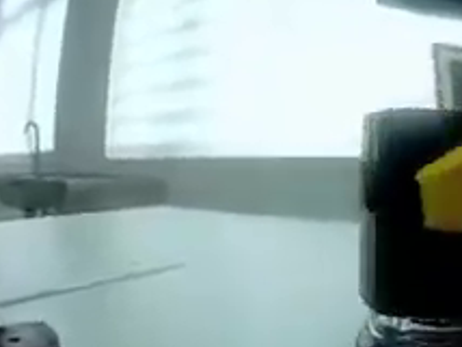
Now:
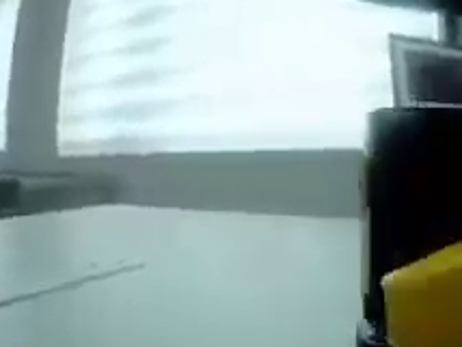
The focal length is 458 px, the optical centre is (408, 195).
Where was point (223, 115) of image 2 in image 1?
[269, 122]
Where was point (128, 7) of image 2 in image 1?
[174, 15]
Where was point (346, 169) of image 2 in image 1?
hidden
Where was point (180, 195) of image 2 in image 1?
[225, 199]
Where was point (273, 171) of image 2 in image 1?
[318, 177]
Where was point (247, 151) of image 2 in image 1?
[292, 158]
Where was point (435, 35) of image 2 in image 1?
out of view
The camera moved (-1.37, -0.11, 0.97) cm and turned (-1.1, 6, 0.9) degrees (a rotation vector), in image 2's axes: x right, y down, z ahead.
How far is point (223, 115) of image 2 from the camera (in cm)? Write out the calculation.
Match in image 1: (269, 122)
Lens distortion: too large to triangulate
Depth by eye ~ 144.5 cm
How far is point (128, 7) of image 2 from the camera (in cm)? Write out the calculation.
Match in image 1: (174, 15)
Lens distortion: too large to triangulate
Depth by eye ~ 154.6 cm
